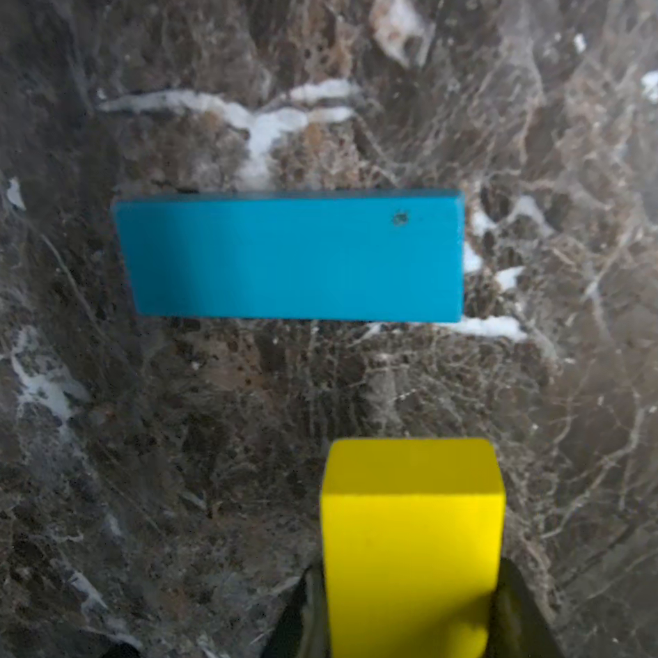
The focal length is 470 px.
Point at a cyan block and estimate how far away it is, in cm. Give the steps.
Position in the image: (297, 257)
Opposite edges: (122, 256), (463, 256)
Span in pixels = 463 - 122 = 341 px
Real span ≈ 9.0 cm
Depth = focal length * real span / span in pixels = 470 * 9.0 / 341 = 12.4 cm
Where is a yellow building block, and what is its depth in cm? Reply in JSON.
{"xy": [411, 563], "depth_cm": 7.9}
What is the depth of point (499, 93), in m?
0.11
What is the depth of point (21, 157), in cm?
13.6
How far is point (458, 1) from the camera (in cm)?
10.6
